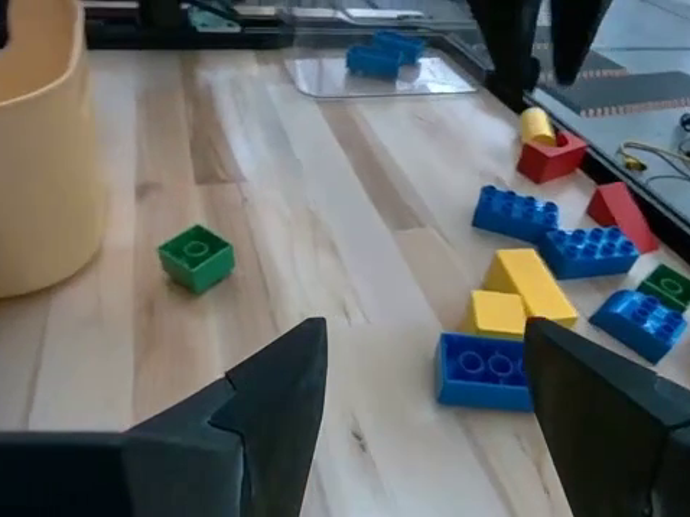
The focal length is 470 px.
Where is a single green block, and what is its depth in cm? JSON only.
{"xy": [194, 257], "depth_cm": 27.9}
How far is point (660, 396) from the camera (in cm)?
6.8
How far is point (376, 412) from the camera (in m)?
0.240
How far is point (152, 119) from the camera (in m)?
0.428
